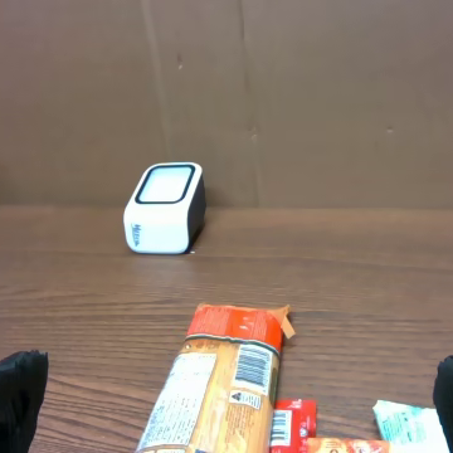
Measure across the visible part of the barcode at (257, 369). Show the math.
Physical size ≈ 2.5 cm
Endpoints: (237, 366), (270, 371)
Apparent size = √((270 − 237)² + (371 − 366)²) = 33 px
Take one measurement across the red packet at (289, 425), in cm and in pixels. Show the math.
Physical size ≈ 3.0 cm
Endpoints: (272, 425), (315, 425)
Apparent size = 315 − 272 = 43 px
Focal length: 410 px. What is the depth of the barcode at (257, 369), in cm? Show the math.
Depth = focal length × physical size ÷ apparent size = 410 × 2.5 ÷ 33 = 31.1 cm
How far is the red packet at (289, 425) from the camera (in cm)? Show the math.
Depth = focal length × physical size ÷ apparent size = 410 × 3.0 ÷ 43 = 28.6 cm
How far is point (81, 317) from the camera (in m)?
0.435
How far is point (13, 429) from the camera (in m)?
0.084
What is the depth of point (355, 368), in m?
0.332
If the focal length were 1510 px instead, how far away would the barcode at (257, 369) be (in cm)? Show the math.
Depth = focal length × physical size ÷ apparent size = 1510 × 2.5 ÷ 33 = 114.4 cm
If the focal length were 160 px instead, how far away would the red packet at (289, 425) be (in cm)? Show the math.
Depth = focal length × physical size ÷ apparent size = 160 × 3.0 ÷ 43 = 11.2 cm
